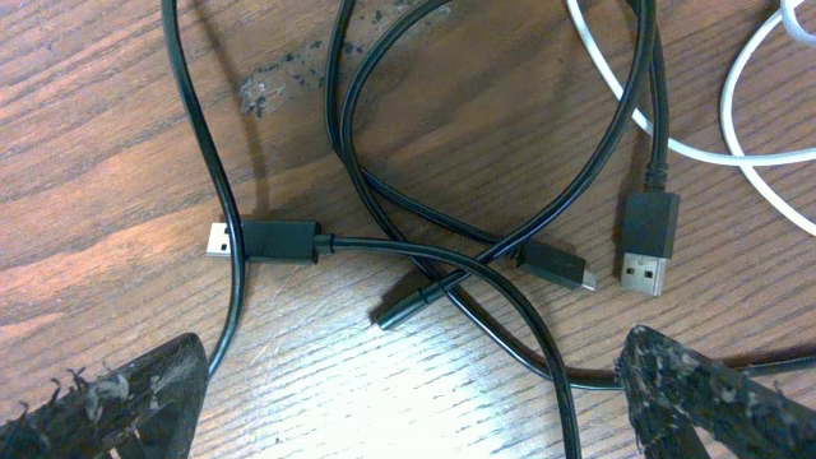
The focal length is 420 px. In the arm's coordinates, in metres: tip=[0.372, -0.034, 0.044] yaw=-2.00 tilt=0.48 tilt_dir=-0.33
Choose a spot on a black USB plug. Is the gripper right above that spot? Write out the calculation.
Black USB plug: at (653, 205)
Going straight down, the gripper lands at: (412, 333)
Gap right in the image: about 0.079 m
Gap up in the image: about 0.045 m
Image right, in the arm's axes = (cos(yaw), sin(yaw)) = (cos(-2.00), sin(-2.00)) = (-0.416, -0.909)
Image up, in the arm's axes = (-sin(yaw), cos(yaw)) = (0.909, -0.416)
Move = gap right * image right + gap up * image up = 0.079 * (-0.416, -0.909) + 0.045 * (0.909, -0.416) = (0.008, -0.091) m
New position = tip + move = (0.372, -0.034) + (0.008, -0.091) = (0.380, -0.125) m
Distance to move = sqrt(0.008^2 + (-0.091)^2) = 0.091 m
Lined up (within 0.02 m)? 0.091 >= 0.02, so no
